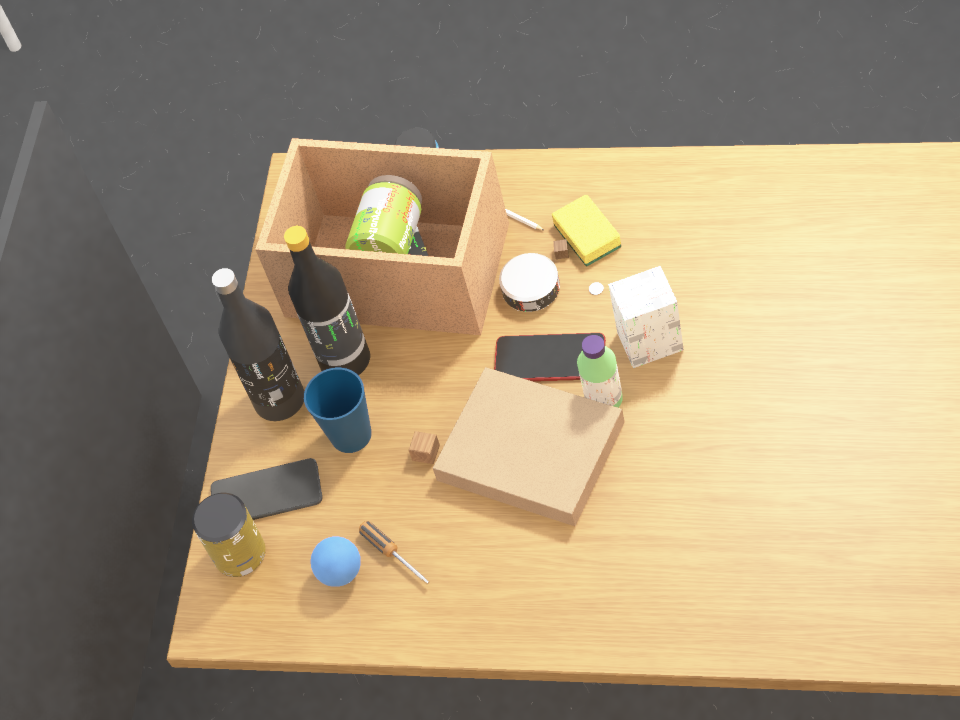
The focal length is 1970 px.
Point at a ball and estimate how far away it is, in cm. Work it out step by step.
Position in the image: (335, 561)
Endpoints: (311, 562), (360, 562)
Size in pixels = 360 - 311 = 49 px
Actual size ~ 6.5 cm
Distance from the camera = focal length * actual size / size in pixels = 1970 * 6.5 / 49 = 261.3 cm
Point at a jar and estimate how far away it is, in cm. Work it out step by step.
Position in the image: (386, 216)
Endpoints: (358, 208), (415, 226)
Size in pixels = sqrt((415 - 358)**2 + (226 - 208)**2) = 60 px
Actual size ~ 8.4 cm
Distance from the camera = focal length * actual size / size in pixels = 1970 * 8.4 / 60 = 275.8 cm
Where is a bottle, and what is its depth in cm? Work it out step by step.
Position in the image: (599, 372)
Endpoints: (580, 376), (617, 368)
Size in pixels = sqrt((617 - 580)**2 + (376 - 368)**2) = 38 px
Actual size ~ 5.0 cm
Distance from the camera = focal length * actual size / size in pixels = 1970 * 5.0 / 38 = 259.2 cm
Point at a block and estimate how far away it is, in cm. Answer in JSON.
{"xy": [561, 249], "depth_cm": 285.8}
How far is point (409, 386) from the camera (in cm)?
279.3
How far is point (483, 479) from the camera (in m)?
2.65
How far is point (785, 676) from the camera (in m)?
2.46
